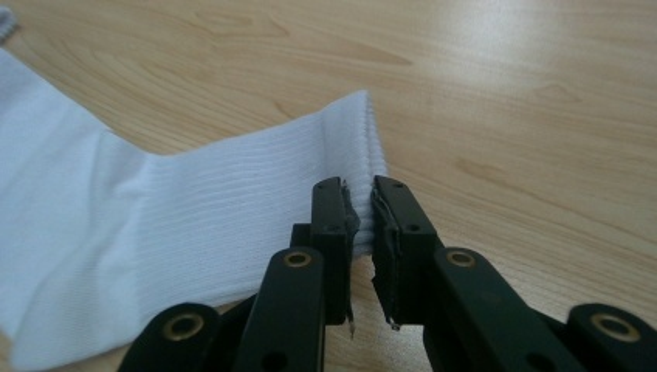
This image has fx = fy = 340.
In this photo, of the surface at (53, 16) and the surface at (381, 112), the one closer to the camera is the surface at (381, 112).
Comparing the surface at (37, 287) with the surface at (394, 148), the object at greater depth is the surface at (394, 148).
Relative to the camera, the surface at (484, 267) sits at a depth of 2.7 inches.
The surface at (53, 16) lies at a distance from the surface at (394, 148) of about 8.7 inches.
